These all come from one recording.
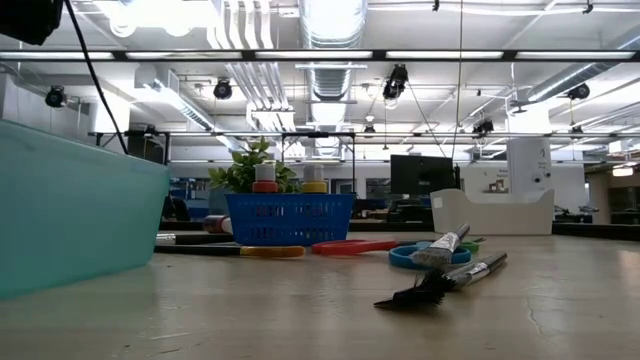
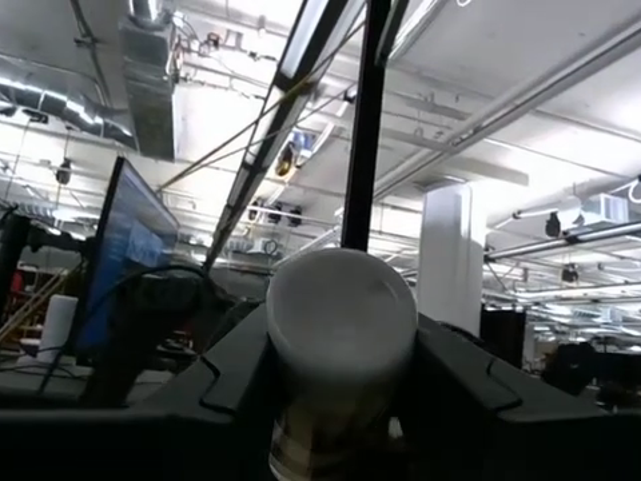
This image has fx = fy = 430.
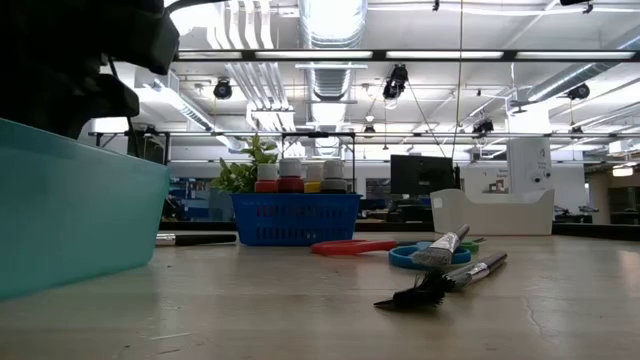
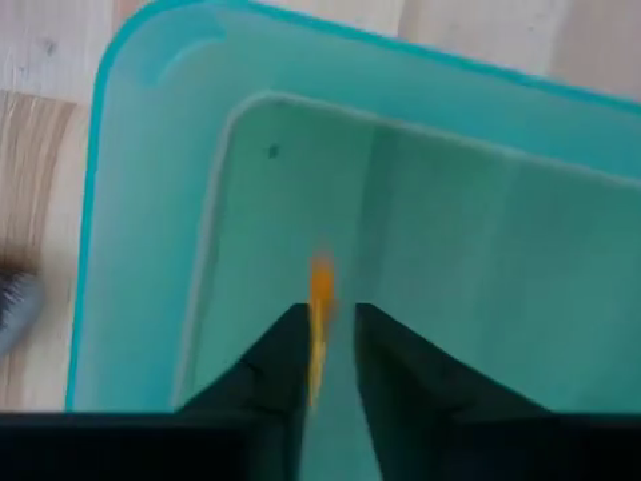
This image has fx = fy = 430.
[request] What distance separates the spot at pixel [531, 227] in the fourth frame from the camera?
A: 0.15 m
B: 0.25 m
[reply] A
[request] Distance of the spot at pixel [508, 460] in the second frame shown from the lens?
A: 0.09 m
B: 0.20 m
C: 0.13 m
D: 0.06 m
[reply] D
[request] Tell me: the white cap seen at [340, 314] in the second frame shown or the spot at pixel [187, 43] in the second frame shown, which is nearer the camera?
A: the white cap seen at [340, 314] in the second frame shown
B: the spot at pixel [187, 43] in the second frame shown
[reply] A
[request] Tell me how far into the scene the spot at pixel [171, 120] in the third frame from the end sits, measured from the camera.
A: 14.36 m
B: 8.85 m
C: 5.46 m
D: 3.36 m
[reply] D
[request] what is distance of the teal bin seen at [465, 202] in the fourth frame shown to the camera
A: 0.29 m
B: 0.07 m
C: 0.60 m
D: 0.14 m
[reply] D
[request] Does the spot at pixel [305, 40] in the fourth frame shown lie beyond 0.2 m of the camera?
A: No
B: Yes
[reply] A
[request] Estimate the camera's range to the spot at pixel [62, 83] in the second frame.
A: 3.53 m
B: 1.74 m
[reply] A
